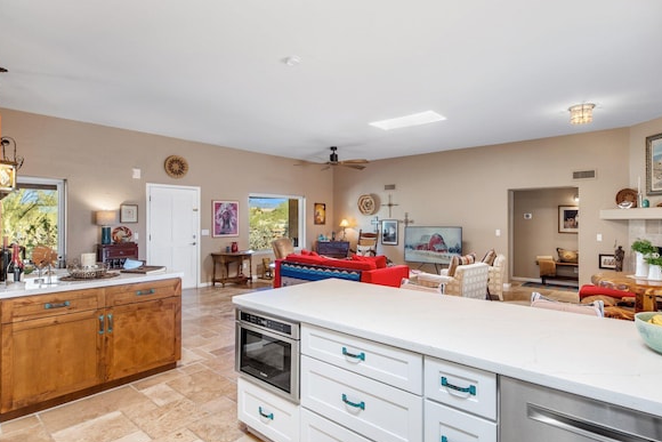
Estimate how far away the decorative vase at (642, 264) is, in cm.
360.2
